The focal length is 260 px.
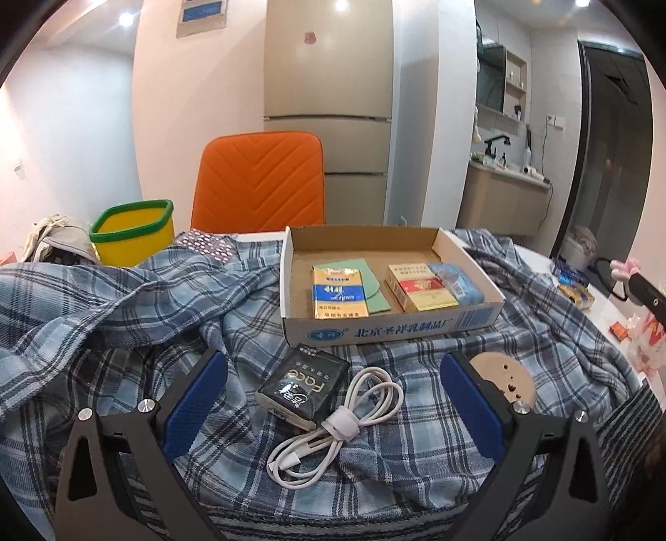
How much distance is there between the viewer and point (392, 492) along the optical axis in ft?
0.38

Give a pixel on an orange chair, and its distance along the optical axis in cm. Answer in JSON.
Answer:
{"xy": [258, 178], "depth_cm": 58.9}

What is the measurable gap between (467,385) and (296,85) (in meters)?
1.04

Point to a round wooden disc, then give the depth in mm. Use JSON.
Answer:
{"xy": [504, 375], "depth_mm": 182}

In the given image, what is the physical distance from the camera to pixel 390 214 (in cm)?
165.6

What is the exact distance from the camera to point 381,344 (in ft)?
0.78

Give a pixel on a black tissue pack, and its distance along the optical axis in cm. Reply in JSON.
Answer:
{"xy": [303, 384], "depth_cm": 17.0}

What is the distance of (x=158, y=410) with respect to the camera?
0.06 m

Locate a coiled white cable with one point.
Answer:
[336, 424]

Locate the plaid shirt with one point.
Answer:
[104,316]

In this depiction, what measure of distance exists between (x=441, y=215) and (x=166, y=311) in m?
1.34

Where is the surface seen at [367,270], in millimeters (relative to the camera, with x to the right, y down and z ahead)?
(45, -9, 324)

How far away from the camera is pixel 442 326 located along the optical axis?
23.7cm

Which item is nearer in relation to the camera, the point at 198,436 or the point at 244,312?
the point at 198,436

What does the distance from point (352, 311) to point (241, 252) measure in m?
0.21

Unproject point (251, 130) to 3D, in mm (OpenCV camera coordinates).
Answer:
(-457, -842, 1232)

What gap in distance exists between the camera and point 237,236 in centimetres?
43.1

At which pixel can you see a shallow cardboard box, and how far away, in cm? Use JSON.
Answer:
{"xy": [387, 328], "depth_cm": 22.7}

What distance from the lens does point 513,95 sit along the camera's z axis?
1.19 meters

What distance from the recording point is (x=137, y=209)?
1.051 ft

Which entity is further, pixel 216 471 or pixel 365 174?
pixel 365 174

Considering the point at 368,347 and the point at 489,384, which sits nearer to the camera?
the point at 489,384

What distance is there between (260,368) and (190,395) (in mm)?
127
